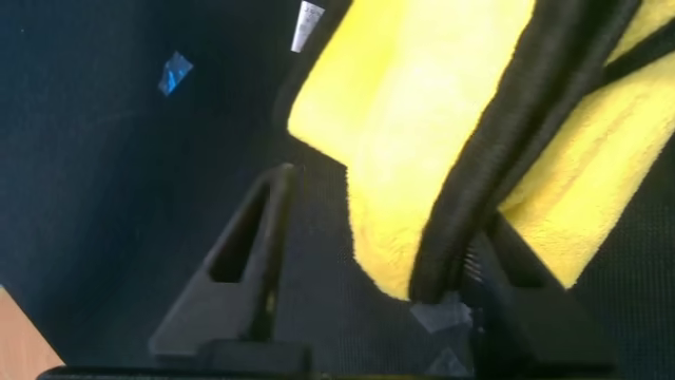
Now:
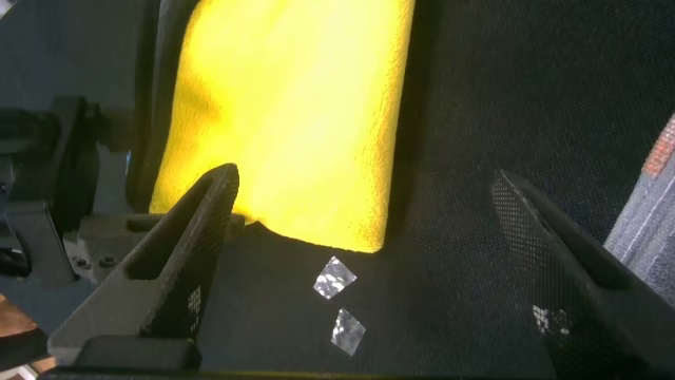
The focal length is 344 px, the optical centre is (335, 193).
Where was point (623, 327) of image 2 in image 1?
on the gripper
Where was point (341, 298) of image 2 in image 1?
[450, 334]
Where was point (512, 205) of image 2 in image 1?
on the gripper
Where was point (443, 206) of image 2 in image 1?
[661, 249]
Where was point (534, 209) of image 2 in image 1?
on the gripper
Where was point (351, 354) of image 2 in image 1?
out of view
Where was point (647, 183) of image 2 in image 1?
out of view
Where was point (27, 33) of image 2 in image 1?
out of view
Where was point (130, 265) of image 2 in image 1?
on the gripper
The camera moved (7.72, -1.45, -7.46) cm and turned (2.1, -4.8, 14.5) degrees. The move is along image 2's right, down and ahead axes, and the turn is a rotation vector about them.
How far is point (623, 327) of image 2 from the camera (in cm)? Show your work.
In image 1: it moves with the camera, so can't triangulate
Depth ≈ 6.8 cm
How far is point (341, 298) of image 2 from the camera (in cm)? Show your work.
In image 1: (450, 334)
Lens distortion: small
Corrected for the turn = (450, 334) rotated by (-2.1, 4.8, -14.5) degrees = (520, 315)
Shift in x = 520 − 341 = 179 px
Pixels from centre = 520 − 335 = 185 px
Depth = (focal length × move right − pixels from centre × move ahead) / shift = (344 × 7.72 − 185 × (-7.46)) / 179 = (2655.68 − (-1380.1)) / 179 = 4035.78 / 179 = 22.5 cm
